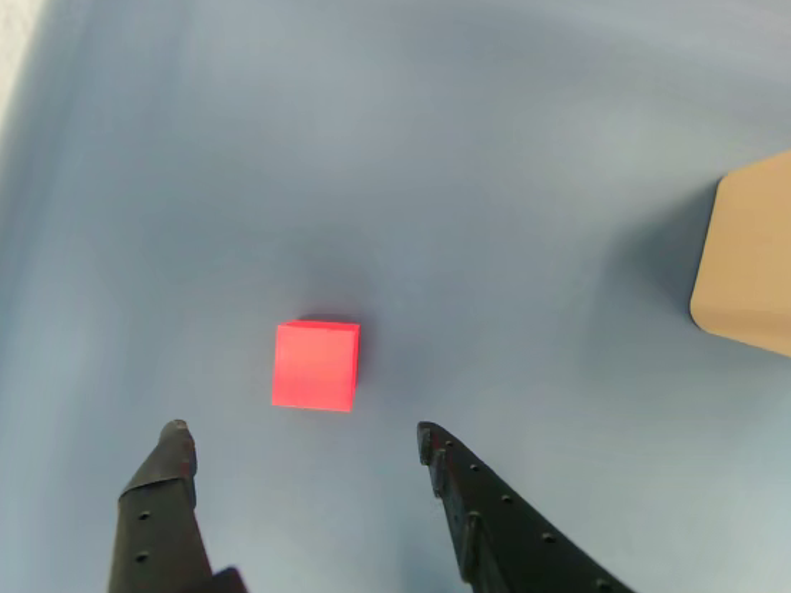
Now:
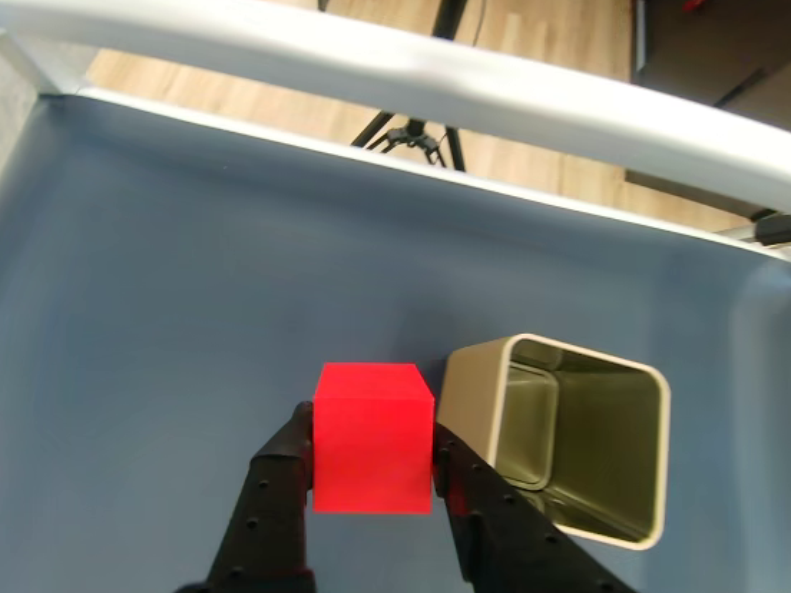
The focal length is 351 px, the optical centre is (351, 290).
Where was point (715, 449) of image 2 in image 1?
out of view
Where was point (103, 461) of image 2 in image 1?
[236, 315]
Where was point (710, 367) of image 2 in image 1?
out of view
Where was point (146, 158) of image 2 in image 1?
out of view
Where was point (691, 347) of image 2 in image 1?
out of view
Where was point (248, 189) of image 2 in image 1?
out of view
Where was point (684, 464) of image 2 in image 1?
out of view
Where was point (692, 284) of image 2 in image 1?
out of view
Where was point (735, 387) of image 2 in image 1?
out of view
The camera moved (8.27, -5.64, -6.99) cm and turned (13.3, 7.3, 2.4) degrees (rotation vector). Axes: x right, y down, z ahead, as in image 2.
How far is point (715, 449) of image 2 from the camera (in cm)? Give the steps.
Match in image 1: out of view, so can't triangulate
Depth ≈ 24.0 cm
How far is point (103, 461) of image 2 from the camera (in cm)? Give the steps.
Match in image 1: (236, 315)
Lens distortion: small
Corrected for the turn = (236, 315) rotated by (-13.3, -7.3, -2.4) degrees = (180, 410)
Shift in x = 180 - 103 = 77 px
Pixels from centre = 180 - 351 = -171 px
Depth = (focal length × move right - pixels from centre × move ahead) / shift = (351 × 8.27 - (-171) × (-6.99)) / 77 = (2902.77 - 1195.29) / 77 = 1707.48 / 77 = 22.2 cm
